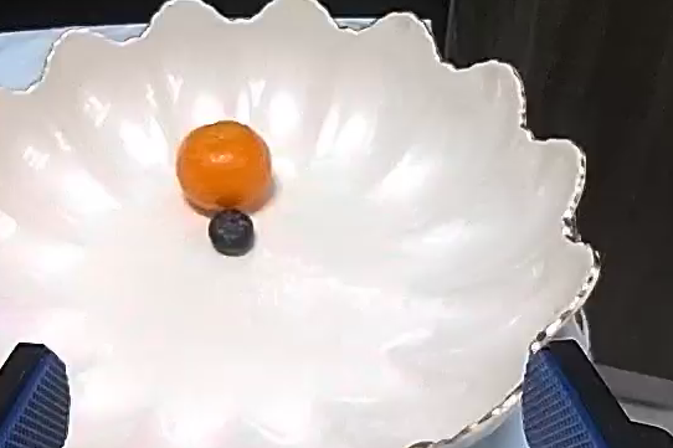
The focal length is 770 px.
the white scalloped bowl at (286, 376) depth (millimeters) ... 300
distance from camera to the tangerine at (224, 158) (millimeters) ... 355
breadth of the tangerine at (224, 158) (millimeters) ... 44
